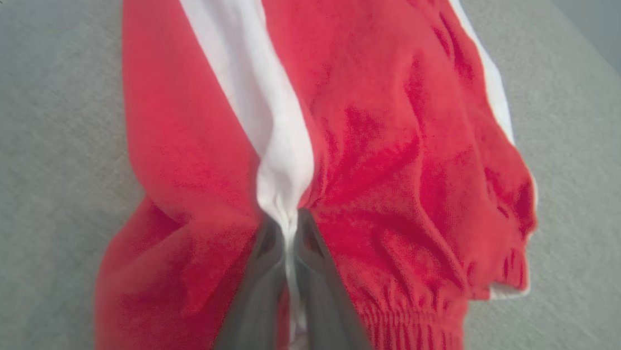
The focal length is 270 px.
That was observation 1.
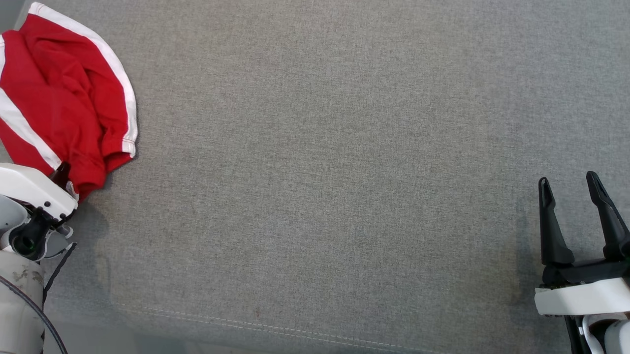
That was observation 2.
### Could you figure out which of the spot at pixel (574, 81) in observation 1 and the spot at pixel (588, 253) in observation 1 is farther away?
the spot at pixel (574, 81) in observation 1

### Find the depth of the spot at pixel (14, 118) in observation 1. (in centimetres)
roughly 8.3cm

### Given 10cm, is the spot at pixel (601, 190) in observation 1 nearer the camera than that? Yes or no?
no

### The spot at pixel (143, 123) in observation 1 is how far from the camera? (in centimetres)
roughly 9.5cm

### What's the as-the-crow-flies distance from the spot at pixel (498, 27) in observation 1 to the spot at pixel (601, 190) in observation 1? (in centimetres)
roughly 12.7cm

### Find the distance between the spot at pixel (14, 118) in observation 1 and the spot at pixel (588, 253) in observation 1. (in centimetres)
roughly 27.7cm

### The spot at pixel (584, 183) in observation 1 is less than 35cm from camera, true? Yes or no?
yes

